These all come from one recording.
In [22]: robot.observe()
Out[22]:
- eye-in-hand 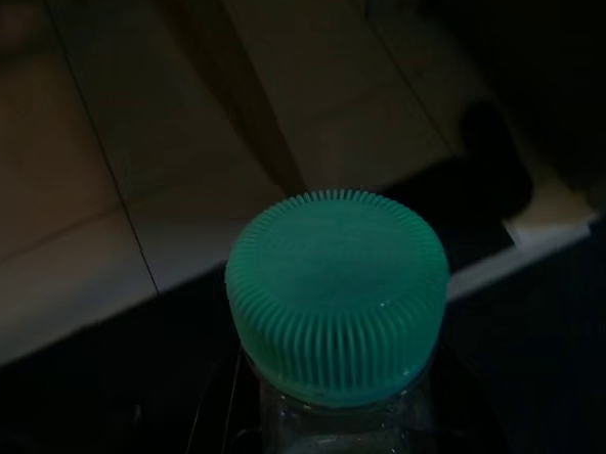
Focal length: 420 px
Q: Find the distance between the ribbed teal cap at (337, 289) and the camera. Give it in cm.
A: It's 6.3 cm away.
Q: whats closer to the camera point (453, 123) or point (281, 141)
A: Should be point (281, 141).
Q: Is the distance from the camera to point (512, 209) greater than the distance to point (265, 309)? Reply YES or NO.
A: YES
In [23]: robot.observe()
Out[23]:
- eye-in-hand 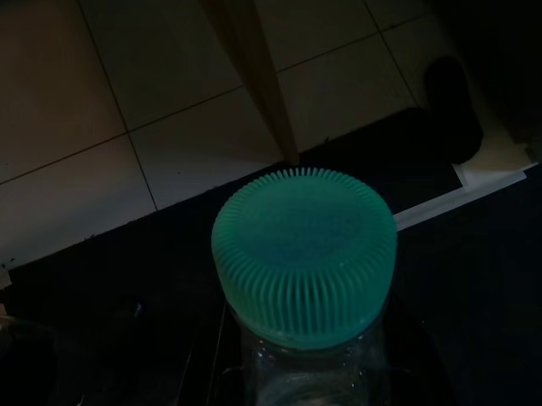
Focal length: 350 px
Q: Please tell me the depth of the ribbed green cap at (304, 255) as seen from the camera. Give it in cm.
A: Around 6.2 cm.
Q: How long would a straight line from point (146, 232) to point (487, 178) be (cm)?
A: Around 63.5 cm, point to point.
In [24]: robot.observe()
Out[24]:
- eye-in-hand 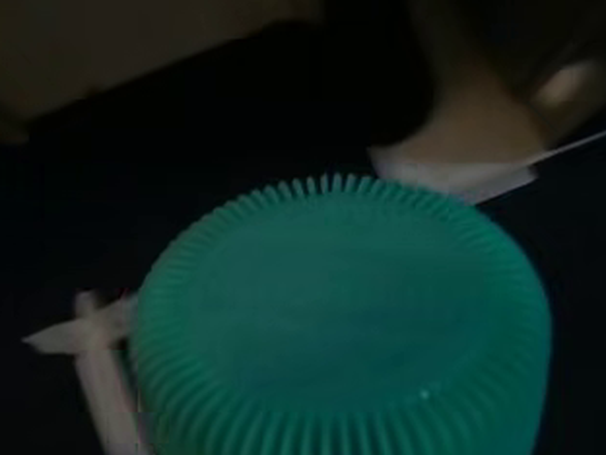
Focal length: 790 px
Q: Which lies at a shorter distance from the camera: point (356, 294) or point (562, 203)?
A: Point (356, 294) is nearer.
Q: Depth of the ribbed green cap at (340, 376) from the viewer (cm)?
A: 6.3 cm.
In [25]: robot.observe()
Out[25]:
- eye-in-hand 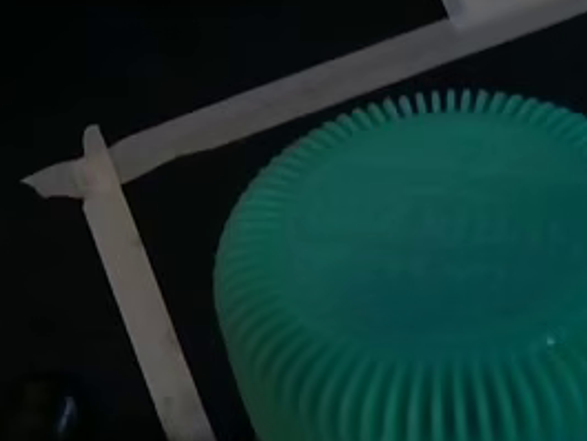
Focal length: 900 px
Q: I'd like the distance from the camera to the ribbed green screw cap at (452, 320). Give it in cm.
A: It's 6.3 cm away.
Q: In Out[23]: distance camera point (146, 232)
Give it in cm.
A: 63.7 cm or so.
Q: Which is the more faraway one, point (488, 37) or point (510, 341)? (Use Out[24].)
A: Point (488, 37) lies farther out.
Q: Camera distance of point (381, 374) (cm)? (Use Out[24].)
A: Close to 6.4 cm.
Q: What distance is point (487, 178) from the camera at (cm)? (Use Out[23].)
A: Roughly 61.8 cm from the viewpoint.
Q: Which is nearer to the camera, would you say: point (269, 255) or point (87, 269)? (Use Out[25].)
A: Point (269, 255) is nearer.
